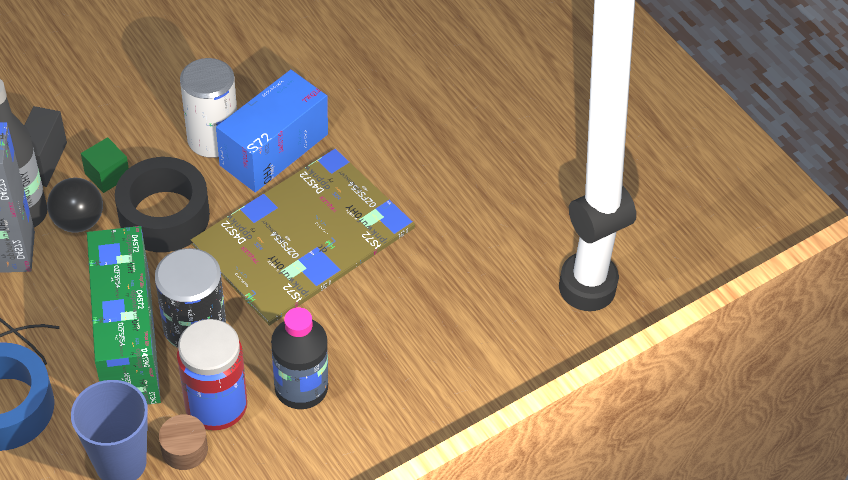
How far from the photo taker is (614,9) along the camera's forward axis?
5.452 ft

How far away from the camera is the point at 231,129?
6.735 ft

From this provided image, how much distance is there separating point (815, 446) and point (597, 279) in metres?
0.451

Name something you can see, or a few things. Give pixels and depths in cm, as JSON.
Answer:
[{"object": "ball", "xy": [75, 205], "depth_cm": 199.8}]

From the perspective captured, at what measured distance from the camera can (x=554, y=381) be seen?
160.5 cm

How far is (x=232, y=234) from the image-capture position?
204.2 centimetres

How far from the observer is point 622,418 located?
5.666 feet

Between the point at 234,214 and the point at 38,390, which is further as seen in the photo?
the point at 234,214

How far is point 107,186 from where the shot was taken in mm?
2081

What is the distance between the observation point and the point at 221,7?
228.1cm

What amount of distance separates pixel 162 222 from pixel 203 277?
151mm

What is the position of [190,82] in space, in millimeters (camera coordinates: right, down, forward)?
(-285, -192, 2036)

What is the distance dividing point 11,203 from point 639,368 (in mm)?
745

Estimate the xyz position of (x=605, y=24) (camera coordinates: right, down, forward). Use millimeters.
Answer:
(182, -217, 1679)

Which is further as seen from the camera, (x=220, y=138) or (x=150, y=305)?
(x=220, y=138)

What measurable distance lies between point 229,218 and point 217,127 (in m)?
0.113

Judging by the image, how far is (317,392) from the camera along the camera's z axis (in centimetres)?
189.4

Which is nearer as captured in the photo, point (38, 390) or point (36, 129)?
point (38, 390)
